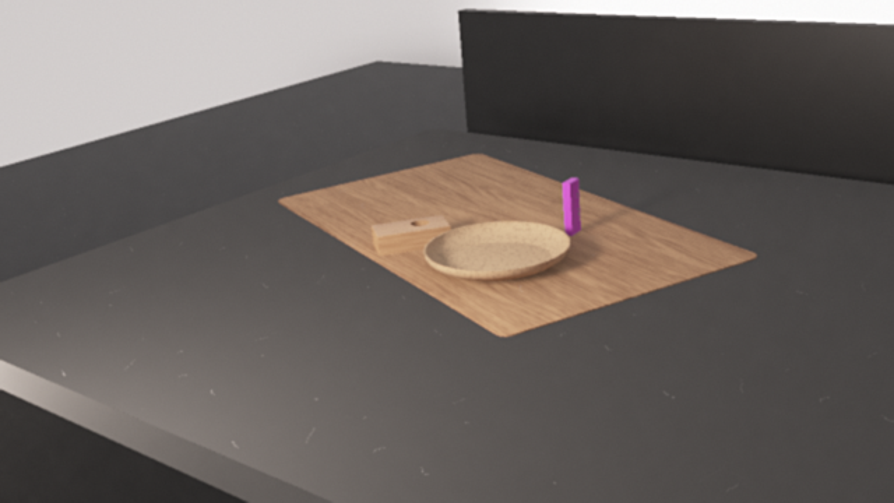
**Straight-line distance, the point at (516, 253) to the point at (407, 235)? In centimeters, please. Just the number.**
12.1

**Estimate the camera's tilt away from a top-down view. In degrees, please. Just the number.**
70

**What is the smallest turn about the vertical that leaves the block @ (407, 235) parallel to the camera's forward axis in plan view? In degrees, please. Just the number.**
79

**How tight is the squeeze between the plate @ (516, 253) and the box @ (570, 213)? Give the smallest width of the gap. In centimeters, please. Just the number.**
2.6

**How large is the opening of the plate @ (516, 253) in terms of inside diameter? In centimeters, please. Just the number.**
14.6

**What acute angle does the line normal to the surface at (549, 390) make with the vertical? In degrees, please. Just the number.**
0

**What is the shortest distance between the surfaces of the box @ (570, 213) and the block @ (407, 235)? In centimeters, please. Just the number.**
12.2

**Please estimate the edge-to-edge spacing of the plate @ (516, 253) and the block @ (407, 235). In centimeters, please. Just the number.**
0.6

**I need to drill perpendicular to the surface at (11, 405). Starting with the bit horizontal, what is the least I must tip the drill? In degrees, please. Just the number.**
0

